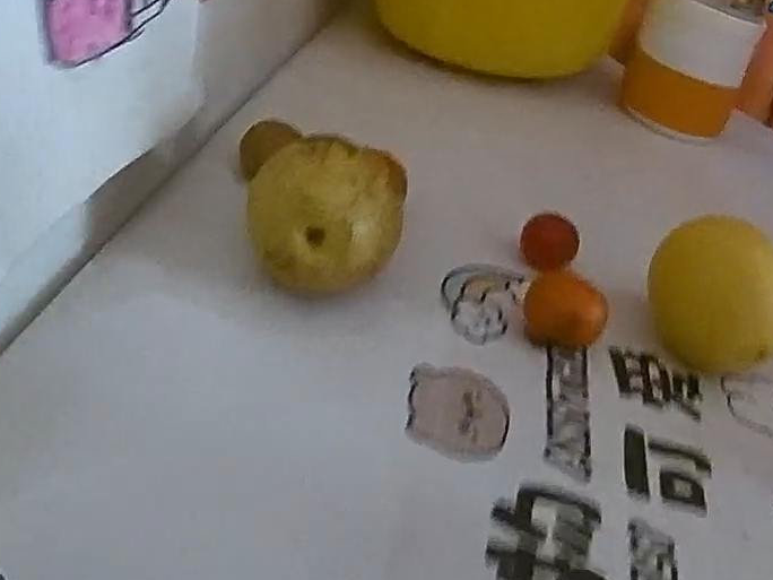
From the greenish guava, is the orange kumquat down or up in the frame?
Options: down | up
down
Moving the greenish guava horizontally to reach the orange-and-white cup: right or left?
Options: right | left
right
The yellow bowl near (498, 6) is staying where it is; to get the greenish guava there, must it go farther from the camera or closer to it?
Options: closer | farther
farther
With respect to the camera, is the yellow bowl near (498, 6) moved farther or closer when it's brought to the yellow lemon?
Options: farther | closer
closer
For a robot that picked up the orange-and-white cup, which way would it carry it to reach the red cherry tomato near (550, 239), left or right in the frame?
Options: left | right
left
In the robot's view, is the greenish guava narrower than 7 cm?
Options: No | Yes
Yes
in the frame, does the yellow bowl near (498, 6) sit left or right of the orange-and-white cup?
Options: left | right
left
